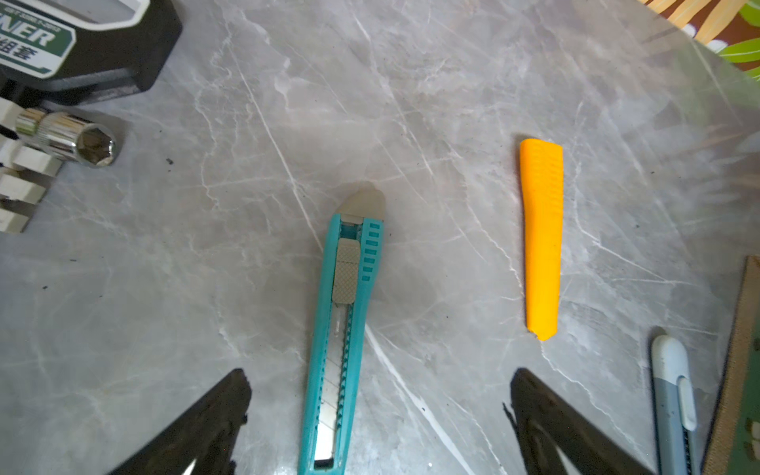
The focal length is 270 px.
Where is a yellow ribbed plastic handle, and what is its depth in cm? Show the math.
Pixel: (539, 154)
Edges: (541, 140), (541, 340)
Size in the image = 340 - 140 = 200 px
Real size: about 14.0 cm
Distance from the camera = focal length * real size / size in the image = 270 * 14.0 / 200 = 18.9 cm
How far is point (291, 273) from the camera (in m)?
0.158
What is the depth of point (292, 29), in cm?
18.7
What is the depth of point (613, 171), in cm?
24.6
